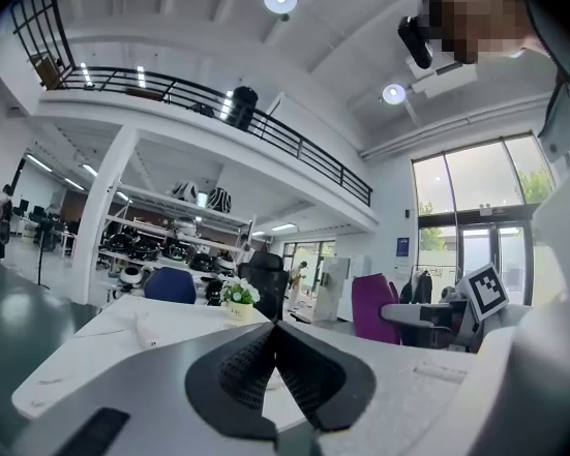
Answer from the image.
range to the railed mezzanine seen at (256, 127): 2.551 m
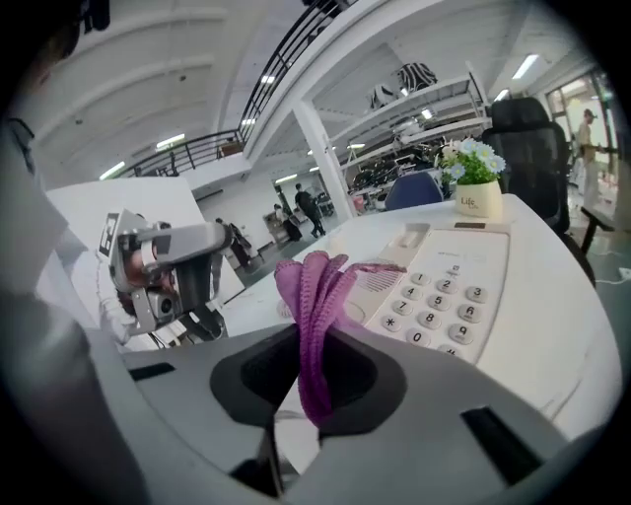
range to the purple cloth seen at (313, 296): 0.096 m
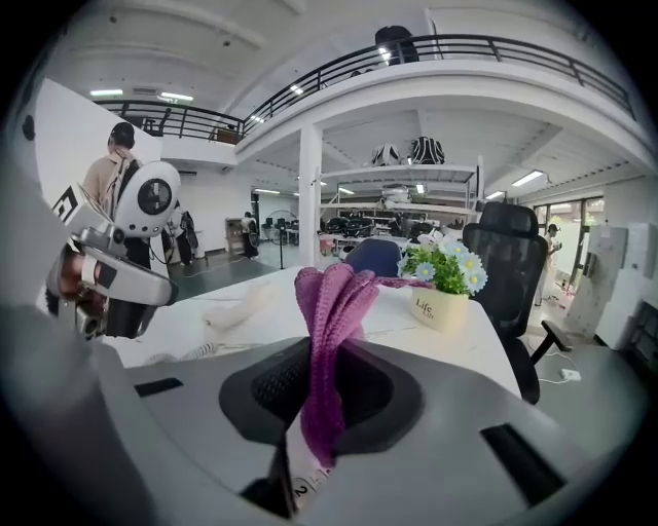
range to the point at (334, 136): 2.470 m
